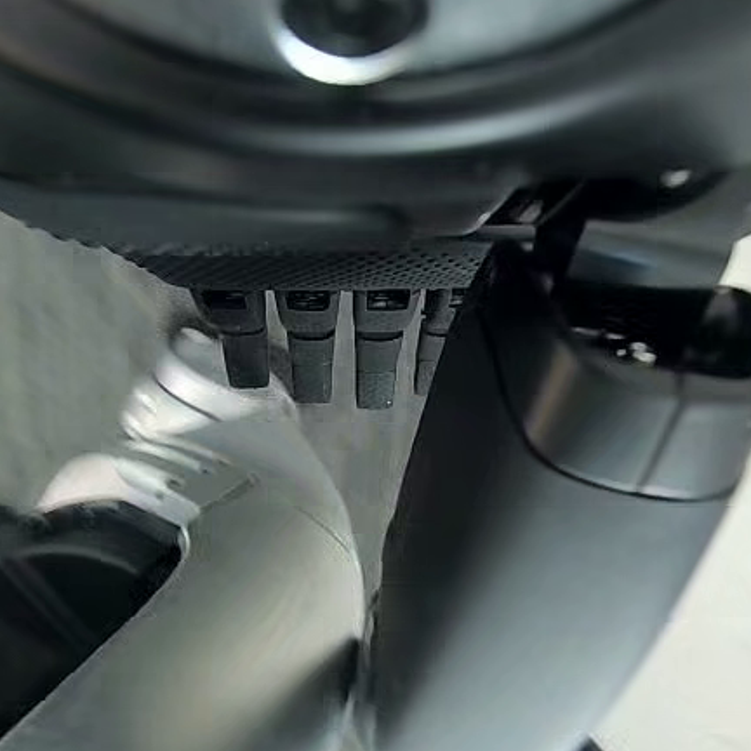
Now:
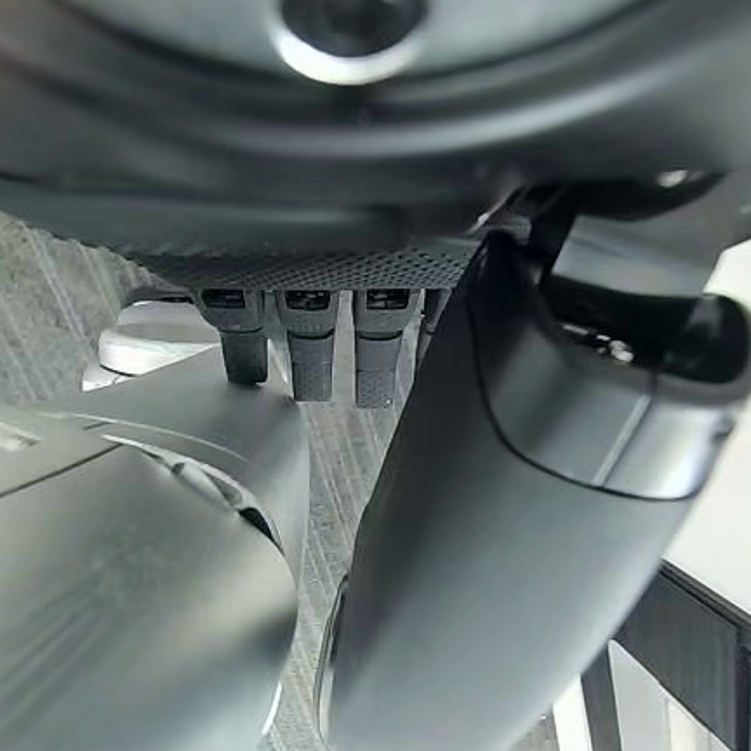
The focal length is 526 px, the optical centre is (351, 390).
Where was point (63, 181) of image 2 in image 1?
on the gripper
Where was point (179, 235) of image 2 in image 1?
on the gripper
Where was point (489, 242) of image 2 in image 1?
on the gripper
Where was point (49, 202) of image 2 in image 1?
on the gripper
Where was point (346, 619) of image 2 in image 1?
on the gripper
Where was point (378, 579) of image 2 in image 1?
on the gripper
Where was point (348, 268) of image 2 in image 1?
on the gripper
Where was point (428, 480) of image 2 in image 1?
on the gripper
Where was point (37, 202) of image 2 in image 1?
on the gripper
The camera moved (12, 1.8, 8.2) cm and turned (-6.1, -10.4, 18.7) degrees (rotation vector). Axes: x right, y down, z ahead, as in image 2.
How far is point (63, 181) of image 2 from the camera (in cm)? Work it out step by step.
In image 1: it moves with the camera, so can't triangulate
Depth: about 5.5 cm
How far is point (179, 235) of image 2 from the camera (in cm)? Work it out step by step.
In image 1: it moves with the camera, so can't triangulate
Depth: about 6.4 cm
